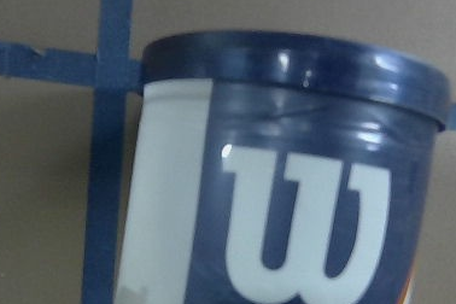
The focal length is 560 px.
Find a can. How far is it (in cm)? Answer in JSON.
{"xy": [284, 151], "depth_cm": 10.7}
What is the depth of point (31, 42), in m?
0.17
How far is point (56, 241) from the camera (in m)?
0.17
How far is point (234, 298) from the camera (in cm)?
11.0
